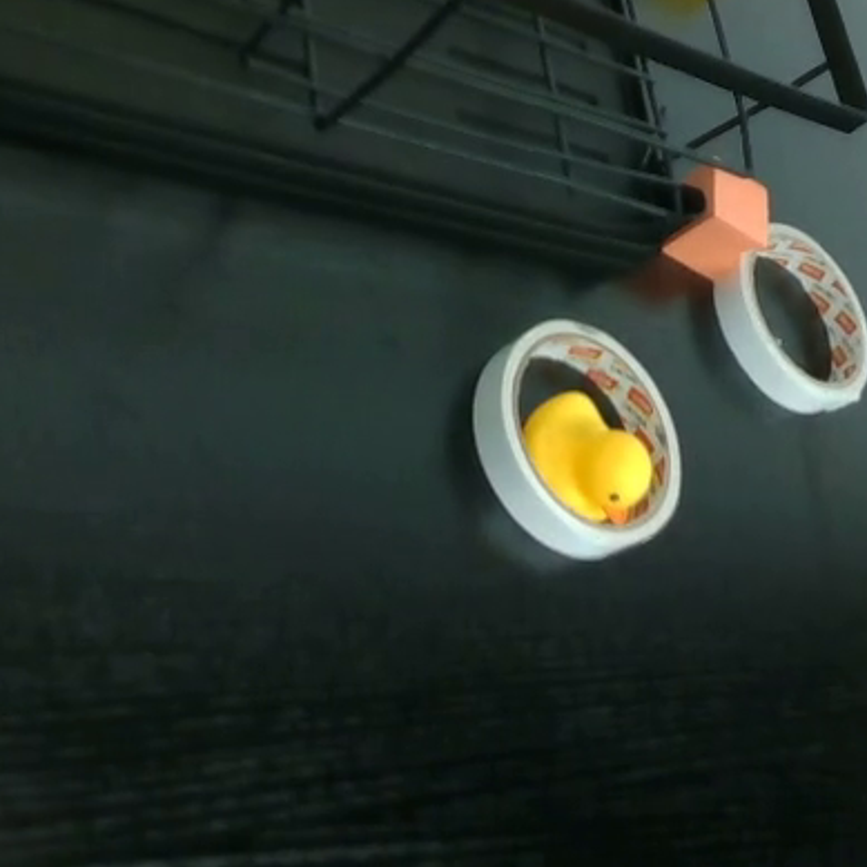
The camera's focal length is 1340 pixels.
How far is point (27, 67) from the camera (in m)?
0.45
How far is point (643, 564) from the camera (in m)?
0.55
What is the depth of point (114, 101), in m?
0.46
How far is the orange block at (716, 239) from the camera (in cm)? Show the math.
True span ≈ 5.4 cm
Endpoints: (702, 280), (740, 175)
Span in pixels = √((740 - 702)² + (280 - 175)²) = 112 px
Depth = focal length · true span / span in pixels = 1340 · 5.4 / 112 = 64.6 cm
